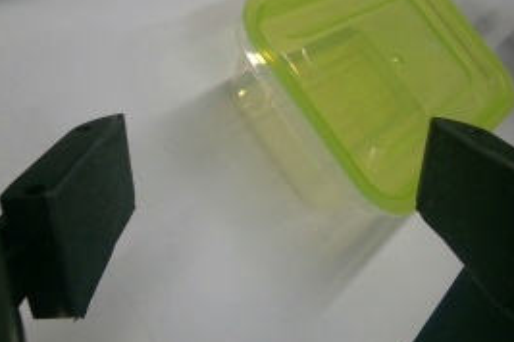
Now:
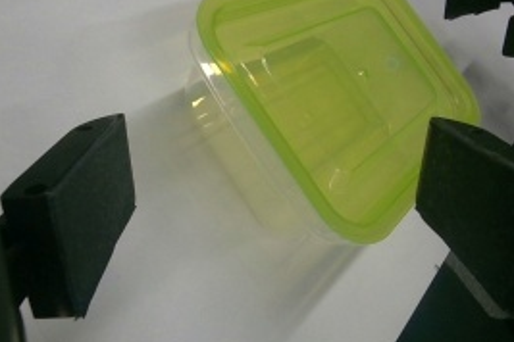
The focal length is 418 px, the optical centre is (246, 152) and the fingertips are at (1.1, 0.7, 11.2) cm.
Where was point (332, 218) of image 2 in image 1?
[371, 193]
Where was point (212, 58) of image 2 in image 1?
[258, 50]
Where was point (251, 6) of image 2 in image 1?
[292, 1]
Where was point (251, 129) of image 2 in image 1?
[294, 112]
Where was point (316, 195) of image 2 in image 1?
[356, 173]
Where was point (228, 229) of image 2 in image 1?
[272, 206]
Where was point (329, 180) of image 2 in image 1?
[367, 159]
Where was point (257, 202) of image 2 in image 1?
[299, 181]
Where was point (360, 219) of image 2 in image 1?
[398, 193]
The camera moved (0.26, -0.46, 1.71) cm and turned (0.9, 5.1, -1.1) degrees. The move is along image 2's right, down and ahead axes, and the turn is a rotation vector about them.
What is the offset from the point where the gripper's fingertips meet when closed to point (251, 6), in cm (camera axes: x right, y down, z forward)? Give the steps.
In image 1: (292, 1)
Lens distortion: small
Without the rotation = (292, 1) rotated by (-0.9, -5.1, 1.1) degrees = (257, 10)
Parallax in x = 257 - 251 = 6 px, too small to triangulate
Depth by eye ~ 16.9 cm
Right of the camera = (x - centre x) * depth / focal length = (251 - 246) * 16.9 / 418 = 0.2 cm
Down from the camera = (y - centre y) * depth / focal length = (6 - 152) * 16.9 / 418 = -5.9 cm
Offset = (right, down, depth) - fingertips = (0.2, -5.9, 16.9) - (1.1, 0.7, 11.2) = (-0.9, -6.6, 5.7) cm
Between the fingers? no
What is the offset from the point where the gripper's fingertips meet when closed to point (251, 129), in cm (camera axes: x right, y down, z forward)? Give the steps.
In image 1: (294, 112)
Lens distortion: small
Without the rotation = (294, 112) rotated by (-0.9, -5.1, 1.1) degrees = (257, 119)
Parallax in y = 119 - 129 = -10 px
Pixels from centre = 119 - 152 = -33 px
Depth = (focal length * move down - pixels from centre * move ahead) / parallax = (418 * (-0.46) - (-33) * 1.71) / (-10) = (-192.28 - (-56.43)) / (-10) = -135.85 / (-10) = 13.6 cm
Right of the camera = (x - centre x) * depth / focal length = (251 - 246) * 13.6 / 418 = 0.2 cm
Down from the camera = (y - centre y) * depth / focal length = (129 - 152) * 13.6 / 418 = -0.7 cm
Offset = (right, down, depth) - fingertips = (0.2, -0.7, 13.6) - (1.1, 0.7, 11.2) = (-0.9, -1.4, 2.4) cm
Between the fingers? no
